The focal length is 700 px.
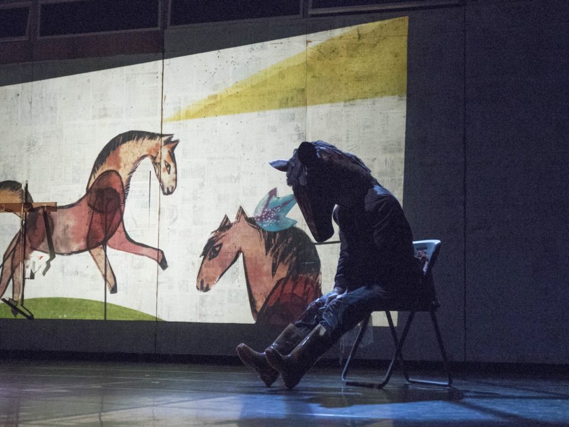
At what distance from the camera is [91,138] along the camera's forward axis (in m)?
6.49

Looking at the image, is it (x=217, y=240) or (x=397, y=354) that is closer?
(x=397, y=354)

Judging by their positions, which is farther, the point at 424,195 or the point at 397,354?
the point at 424,195

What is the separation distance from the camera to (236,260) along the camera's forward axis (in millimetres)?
6033

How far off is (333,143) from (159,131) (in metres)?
1.61

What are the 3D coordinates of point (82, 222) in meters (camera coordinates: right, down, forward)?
(-1.86, 0.08, 6.44)

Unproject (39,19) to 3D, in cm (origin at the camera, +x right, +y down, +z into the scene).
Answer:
(-238, -188, 679)

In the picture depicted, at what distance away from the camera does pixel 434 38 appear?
19.2 ft

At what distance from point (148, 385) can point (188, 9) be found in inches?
148

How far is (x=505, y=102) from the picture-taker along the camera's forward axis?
18.6ft

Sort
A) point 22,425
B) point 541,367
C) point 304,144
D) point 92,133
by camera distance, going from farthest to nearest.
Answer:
1. point 92,133
2. point 541,367
3. point 304,144
4. point 22,425

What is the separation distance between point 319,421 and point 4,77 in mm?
5484

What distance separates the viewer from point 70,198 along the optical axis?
6.50 meters

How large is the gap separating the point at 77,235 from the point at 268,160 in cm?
192

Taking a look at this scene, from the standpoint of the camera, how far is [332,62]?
19.7 ft

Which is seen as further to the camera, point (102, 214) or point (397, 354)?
point (102, 214)

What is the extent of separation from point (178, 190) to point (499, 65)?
2.92m

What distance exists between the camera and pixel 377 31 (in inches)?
234

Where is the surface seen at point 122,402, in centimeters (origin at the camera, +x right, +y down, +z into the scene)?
(-73, 85, 316)

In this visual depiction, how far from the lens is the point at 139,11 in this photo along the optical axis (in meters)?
6.52

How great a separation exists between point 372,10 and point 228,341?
10.1 feet

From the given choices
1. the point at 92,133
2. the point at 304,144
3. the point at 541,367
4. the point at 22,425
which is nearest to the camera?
the point at 22,425

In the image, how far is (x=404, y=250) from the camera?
3738 millimetres
